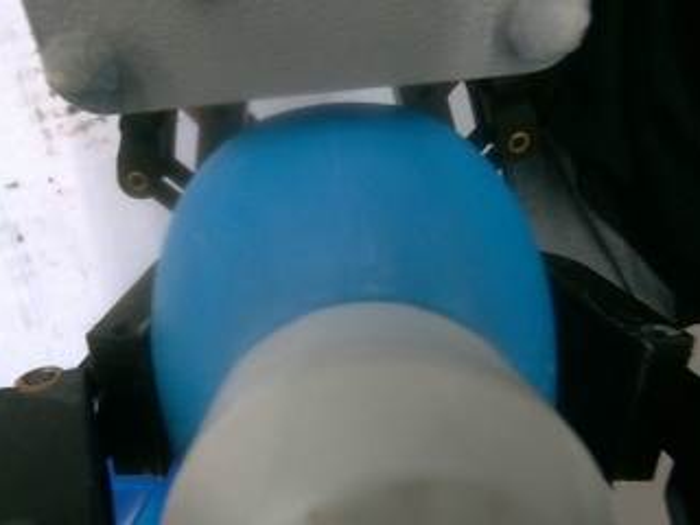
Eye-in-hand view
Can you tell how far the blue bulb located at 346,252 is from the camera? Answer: 7 cm
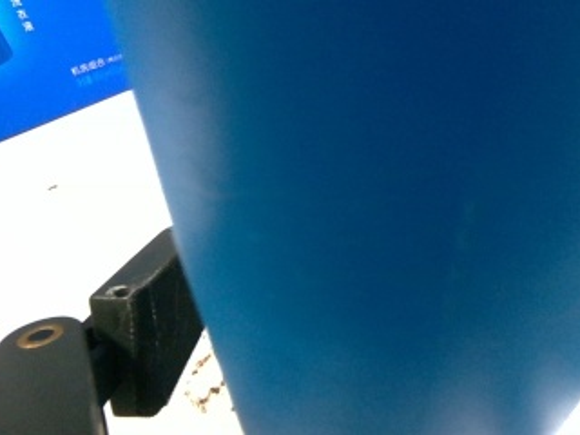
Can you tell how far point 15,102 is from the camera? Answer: 29 cm
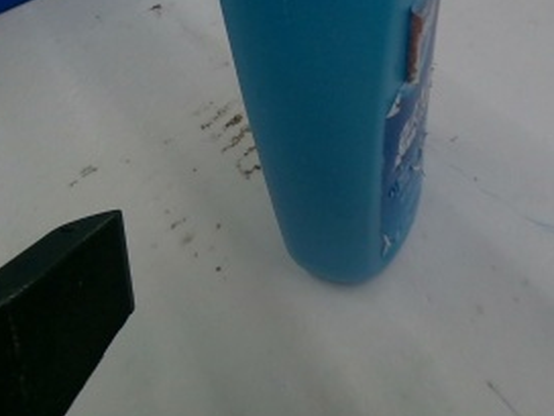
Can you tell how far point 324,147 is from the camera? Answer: 11 cm
